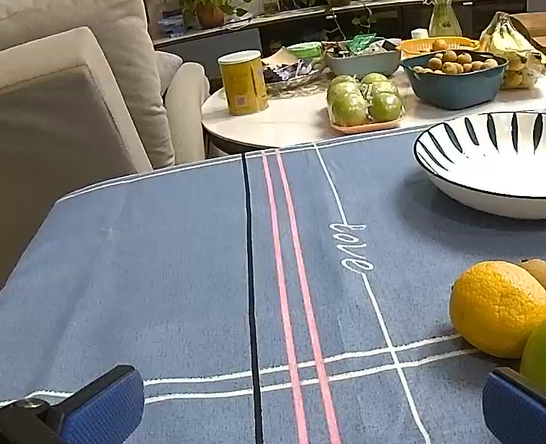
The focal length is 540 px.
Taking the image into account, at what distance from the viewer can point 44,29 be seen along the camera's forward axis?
0.60m

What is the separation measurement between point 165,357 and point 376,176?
25.4cm

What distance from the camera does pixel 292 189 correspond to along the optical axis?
1.537 ft

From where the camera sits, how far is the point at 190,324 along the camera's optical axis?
12.81 inches

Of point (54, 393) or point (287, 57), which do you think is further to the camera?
point (287, 57)

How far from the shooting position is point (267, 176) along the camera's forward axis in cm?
50.2

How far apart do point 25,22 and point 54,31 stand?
0.04 metres

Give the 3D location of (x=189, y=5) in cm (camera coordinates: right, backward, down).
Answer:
(-40.5, -241.5, -103.0)

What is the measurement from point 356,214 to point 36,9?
0.49 m

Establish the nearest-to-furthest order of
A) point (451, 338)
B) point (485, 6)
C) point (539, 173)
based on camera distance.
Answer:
point (451, 338), point (539, 173), point (485, 6)

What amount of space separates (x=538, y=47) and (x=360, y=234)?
2.24 m

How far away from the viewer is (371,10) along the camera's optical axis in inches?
95.91

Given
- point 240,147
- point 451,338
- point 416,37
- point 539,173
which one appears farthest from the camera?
point 416,37

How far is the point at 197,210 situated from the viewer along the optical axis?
46.3cm

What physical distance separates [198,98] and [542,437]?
3.490 feet

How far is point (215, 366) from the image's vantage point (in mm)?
288

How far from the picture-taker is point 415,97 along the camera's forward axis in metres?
1.00

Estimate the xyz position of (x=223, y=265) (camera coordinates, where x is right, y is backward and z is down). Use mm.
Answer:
(-35, -379, 30)

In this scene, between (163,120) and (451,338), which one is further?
(163,120)

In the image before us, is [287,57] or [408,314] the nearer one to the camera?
[408,314]

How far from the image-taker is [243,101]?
42.22 inches

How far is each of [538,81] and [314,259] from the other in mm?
879

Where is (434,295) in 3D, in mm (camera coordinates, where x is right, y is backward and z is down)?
(95, -308, 43)
